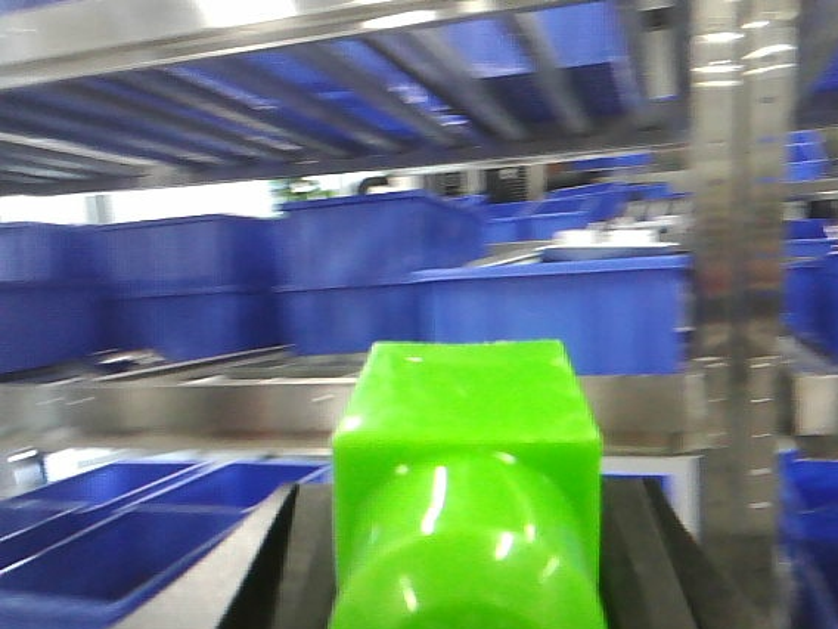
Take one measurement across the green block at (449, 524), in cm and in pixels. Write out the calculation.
Physical size: about 3.3 cm
Edge pixels: (334, 524), (601, 524)
Size in the image = 601 - 334 = 267 px
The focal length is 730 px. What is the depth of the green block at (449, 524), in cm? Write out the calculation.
Depth = focal length * physical size / size in the image = 730 * 3.3 / 267 = 9.0 cm
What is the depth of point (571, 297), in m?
0.932
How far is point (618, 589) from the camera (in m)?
0.094
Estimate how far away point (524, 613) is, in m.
0.077
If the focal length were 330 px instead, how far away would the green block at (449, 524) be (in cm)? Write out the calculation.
Depth = focal length * physical size / size in the image = 330 * 3.3 / 267 = 4.1 cm
